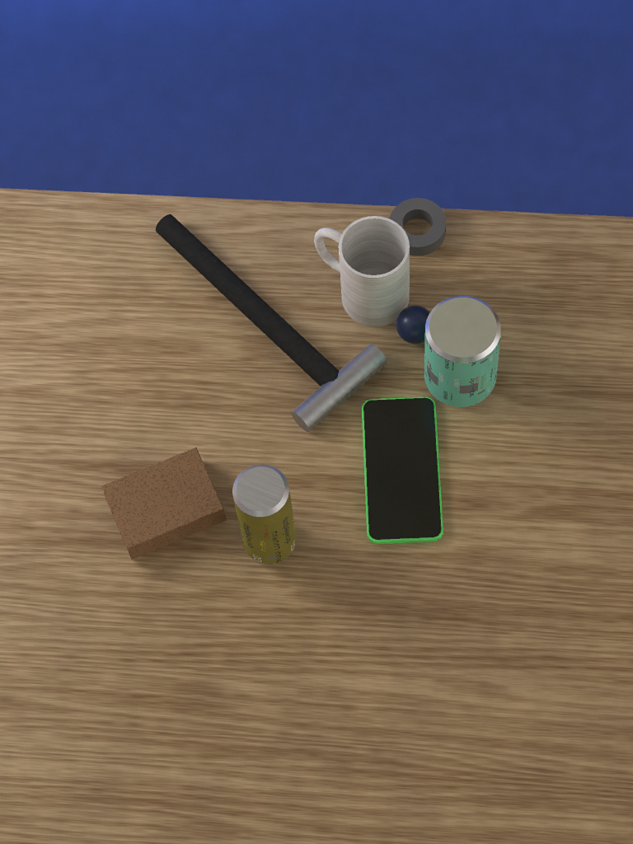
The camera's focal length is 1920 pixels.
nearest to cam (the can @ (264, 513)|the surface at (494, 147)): the can @ (264, 513)
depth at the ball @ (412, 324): 1.95 meters
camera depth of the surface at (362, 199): 2.57 meters
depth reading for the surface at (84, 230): 2.06 meters
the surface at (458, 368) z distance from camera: 1.87 meters
